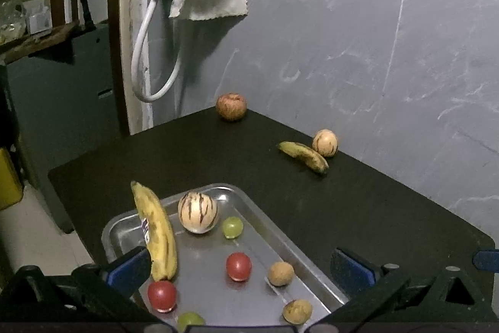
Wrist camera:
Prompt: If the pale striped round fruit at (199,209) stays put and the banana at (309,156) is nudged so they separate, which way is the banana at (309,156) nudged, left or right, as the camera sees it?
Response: right

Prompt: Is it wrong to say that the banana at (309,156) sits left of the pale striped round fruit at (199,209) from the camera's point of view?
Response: yes

